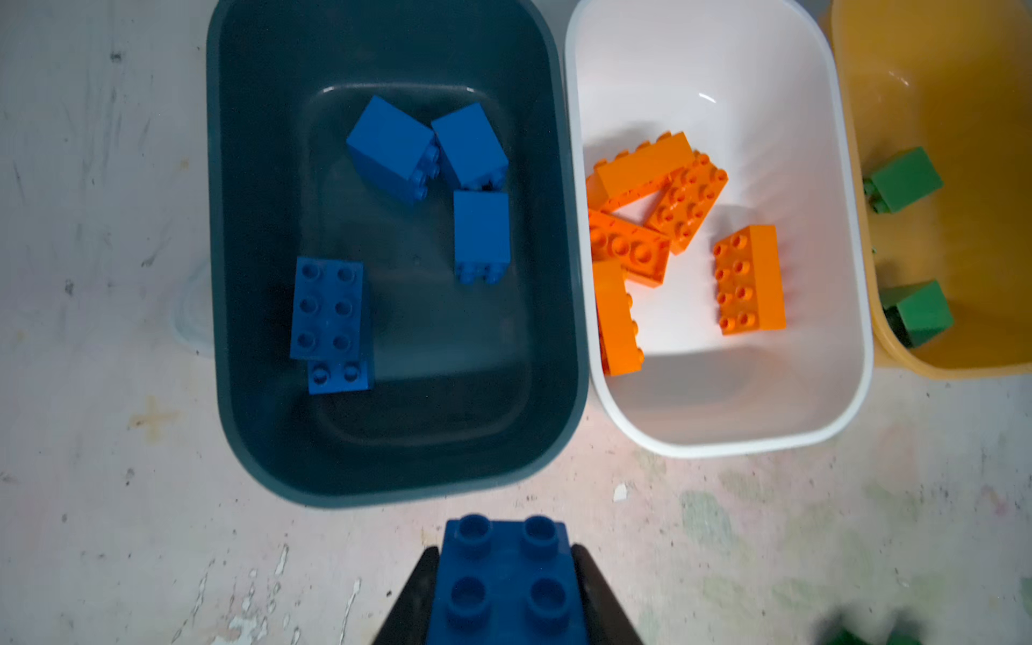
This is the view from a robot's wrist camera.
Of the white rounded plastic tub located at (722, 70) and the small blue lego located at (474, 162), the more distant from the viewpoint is the white rounded plastic tub.
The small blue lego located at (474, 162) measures 0.04 meters across.
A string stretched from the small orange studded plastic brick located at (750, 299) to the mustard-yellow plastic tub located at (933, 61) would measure 0.23 meters.
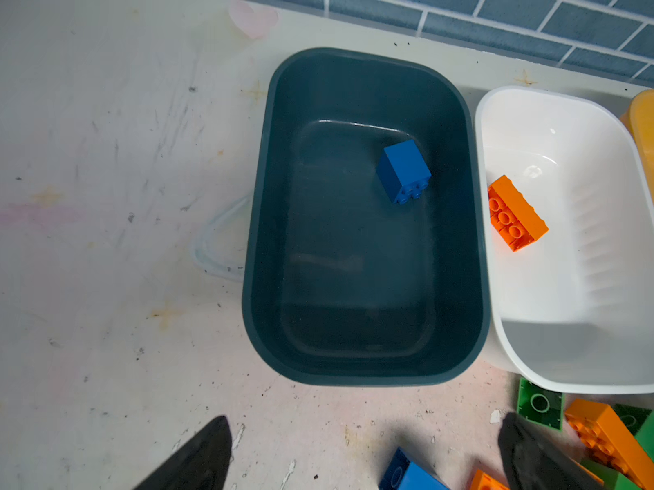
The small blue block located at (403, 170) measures 0.04 meters across.
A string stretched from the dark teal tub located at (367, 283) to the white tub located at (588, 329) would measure 0.22 meters.
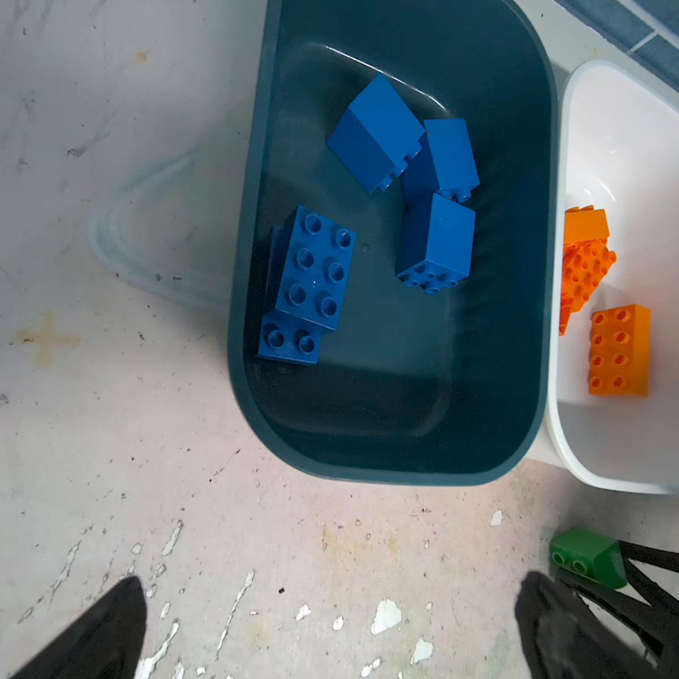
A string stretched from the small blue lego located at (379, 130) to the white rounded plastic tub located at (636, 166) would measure 0.23 meters.
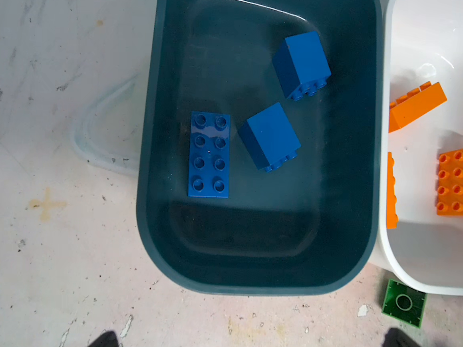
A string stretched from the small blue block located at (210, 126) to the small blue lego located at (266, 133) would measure 0.04 meters.
